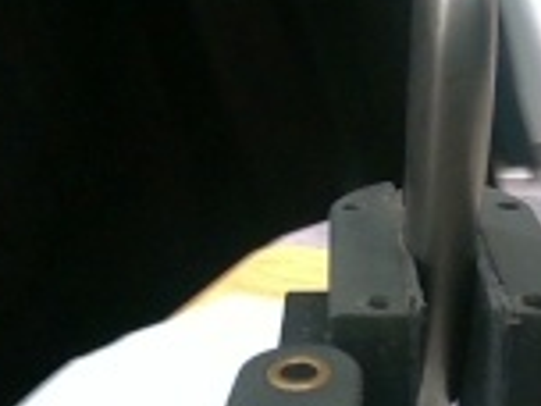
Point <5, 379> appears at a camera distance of 1.35 m.
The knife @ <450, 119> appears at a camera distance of 0.08 m.
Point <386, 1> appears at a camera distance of 1.41 m.
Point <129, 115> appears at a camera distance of 1.46 m.
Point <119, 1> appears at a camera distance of 1.43 m.
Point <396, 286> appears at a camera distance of 0.08 m.
